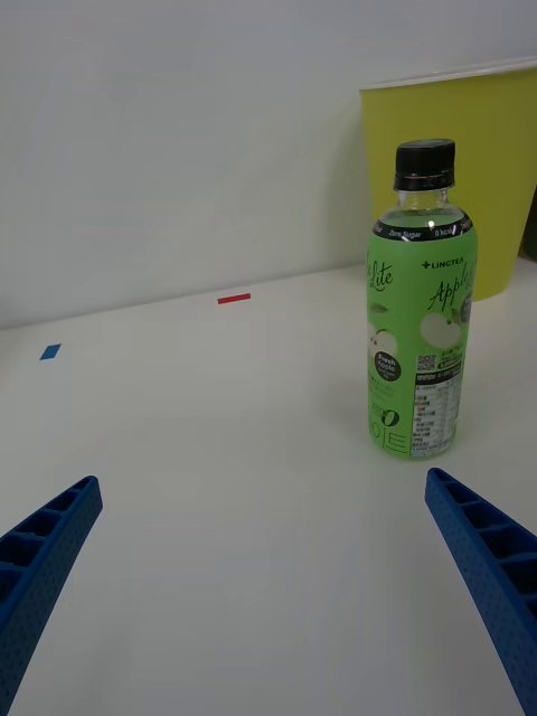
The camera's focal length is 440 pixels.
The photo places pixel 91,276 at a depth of 24.1 in.
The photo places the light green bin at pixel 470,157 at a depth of 16.3 in.
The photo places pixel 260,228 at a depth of 23.9 in.
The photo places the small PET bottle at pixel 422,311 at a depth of 10.0 in.
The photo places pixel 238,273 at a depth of 25.1 in.
